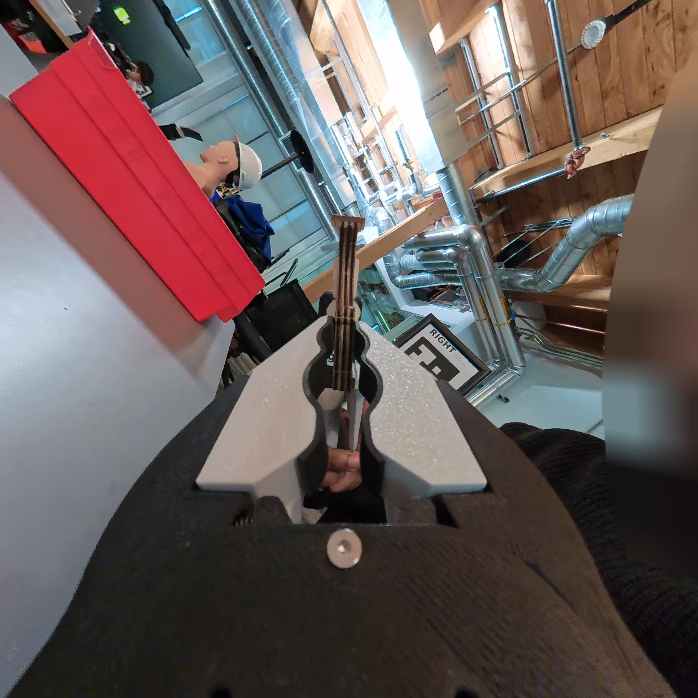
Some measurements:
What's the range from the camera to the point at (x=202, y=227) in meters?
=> 0.35
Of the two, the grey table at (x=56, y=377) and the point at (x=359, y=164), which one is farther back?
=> point at (x=359, y=164)
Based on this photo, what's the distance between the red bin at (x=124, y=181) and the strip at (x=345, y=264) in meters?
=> 0.34
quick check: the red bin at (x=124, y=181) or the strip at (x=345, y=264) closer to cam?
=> strip
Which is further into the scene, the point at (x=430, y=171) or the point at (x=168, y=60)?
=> point at (x=168, y=60)
